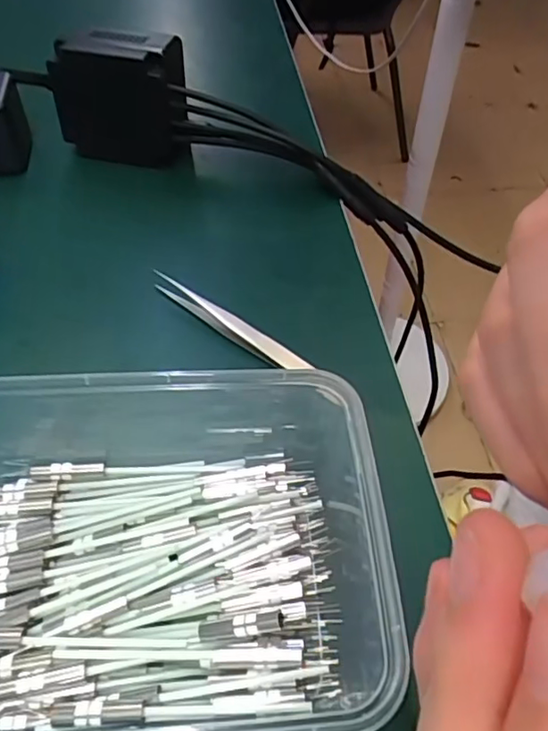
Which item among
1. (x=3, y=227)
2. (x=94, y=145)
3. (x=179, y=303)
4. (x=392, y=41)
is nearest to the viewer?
(x=179, y=303)

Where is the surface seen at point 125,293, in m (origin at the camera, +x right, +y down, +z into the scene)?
(-0.088, -0.043, 0.344)

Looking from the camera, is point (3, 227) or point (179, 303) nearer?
point (179, 303)

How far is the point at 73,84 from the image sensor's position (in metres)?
0.37

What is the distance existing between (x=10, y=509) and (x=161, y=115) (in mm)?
268

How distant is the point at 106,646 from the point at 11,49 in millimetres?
1022

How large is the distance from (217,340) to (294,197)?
5.33 inches

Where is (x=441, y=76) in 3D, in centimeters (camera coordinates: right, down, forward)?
(21.7, -37.4, 72.6)

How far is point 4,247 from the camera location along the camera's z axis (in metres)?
0.35

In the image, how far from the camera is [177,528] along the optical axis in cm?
22.8

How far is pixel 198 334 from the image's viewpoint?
0.32m

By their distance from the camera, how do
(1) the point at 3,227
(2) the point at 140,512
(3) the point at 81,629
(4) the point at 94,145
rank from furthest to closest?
1. (4) the point at 94,145
2. (1) the point at 3,227
3. (2) the point at 140,512
4. (3) the point at 81,629

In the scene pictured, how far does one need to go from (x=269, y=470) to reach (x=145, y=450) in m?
0.05

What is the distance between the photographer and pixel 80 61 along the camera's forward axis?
14.08 inches

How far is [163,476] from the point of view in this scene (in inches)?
9.41

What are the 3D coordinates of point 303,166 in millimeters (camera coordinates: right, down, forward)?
(20, -137, 392)

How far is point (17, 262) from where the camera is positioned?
0.35 m

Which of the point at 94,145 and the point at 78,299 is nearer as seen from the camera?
the point at 78,299

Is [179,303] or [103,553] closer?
[103,553]

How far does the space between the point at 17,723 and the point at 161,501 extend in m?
0.08

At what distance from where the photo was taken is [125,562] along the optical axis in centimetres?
22.2

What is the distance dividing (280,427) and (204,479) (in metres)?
0.04

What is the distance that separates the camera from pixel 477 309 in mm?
1320
